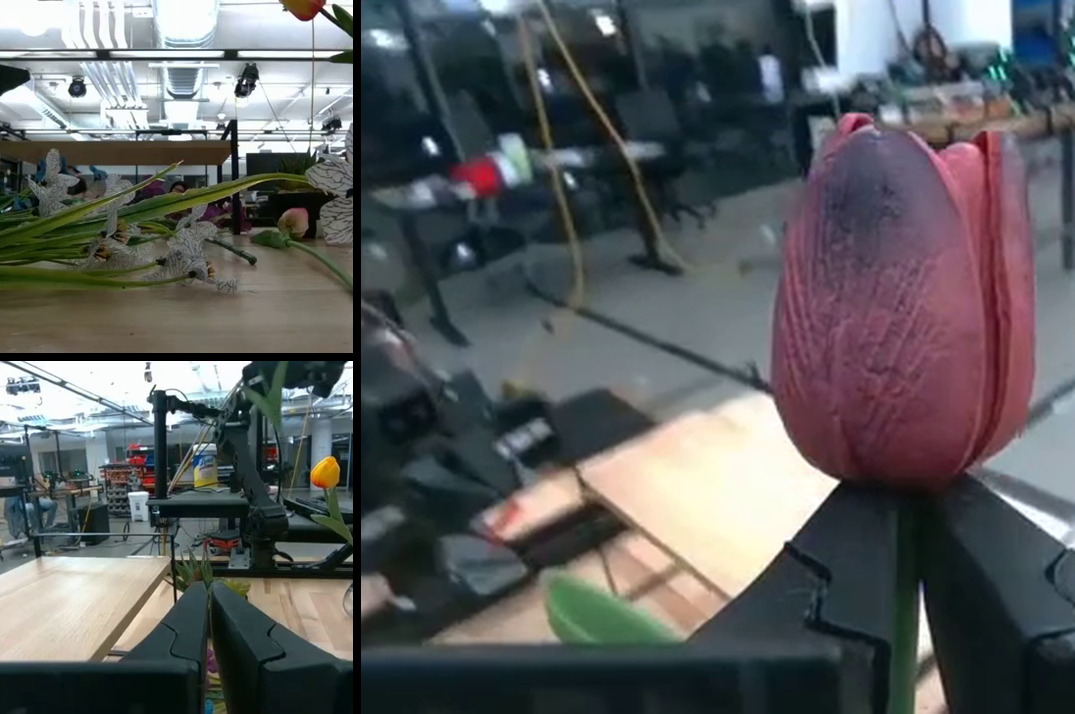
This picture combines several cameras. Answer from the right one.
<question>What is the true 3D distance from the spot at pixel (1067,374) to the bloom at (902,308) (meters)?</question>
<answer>Around 2.92m.</answer>
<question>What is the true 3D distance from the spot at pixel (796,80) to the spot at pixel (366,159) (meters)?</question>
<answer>Around 2.42m.</answer>
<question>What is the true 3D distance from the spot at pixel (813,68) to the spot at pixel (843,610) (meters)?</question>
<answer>Around 4.65m.</answer>
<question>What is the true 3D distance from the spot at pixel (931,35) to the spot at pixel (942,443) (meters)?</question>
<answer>Around 4.59m.</answer>
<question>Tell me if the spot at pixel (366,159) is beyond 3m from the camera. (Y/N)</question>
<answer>Y.</answer>
